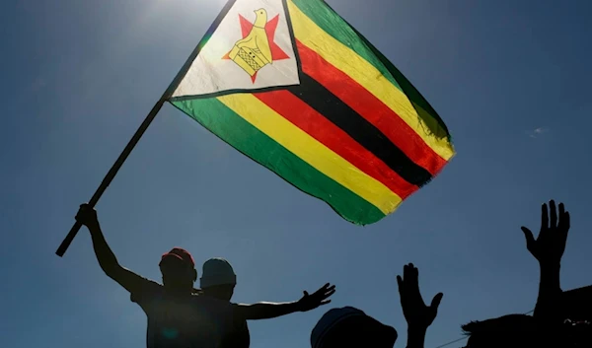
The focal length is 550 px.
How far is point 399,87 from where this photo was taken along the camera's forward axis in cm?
663

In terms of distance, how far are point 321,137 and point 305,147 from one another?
0.25 m

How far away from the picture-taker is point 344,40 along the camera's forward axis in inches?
253

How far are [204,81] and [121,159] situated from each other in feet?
4.41

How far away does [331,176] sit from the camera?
6.45m

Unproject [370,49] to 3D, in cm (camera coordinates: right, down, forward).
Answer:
(89, -148, 649)

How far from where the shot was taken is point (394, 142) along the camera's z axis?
6625mm

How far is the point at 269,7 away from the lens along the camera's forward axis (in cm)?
610

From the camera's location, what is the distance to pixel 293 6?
6.23 metres

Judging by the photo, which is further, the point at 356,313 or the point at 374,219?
the point at 374,219

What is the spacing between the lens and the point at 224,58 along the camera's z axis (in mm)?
5777

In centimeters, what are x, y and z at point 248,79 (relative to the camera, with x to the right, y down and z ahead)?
(-51, -101, 584)

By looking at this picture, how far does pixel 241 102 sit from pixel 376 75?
1705 mm

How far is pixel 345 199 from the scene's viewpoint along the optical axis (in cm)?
652

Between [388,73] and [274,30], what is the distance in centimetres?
150

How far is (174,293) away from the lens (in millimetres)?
3715

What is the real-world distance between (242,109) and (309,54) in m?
1.04

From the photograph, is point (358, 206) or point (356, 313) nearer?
point (356, 313)

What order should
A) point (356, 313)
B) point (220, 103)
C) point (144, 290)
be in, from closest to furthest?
point (356, 313) < point (144, 290) < point (220, 103)

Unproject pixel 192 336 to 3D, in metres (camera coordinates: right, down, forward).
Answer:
(-0.66, 1.03, 3.46)

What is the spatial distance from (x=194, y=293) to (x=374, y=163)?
3264mm

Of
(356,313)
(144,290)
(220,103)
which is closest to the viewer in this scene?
(356,313)
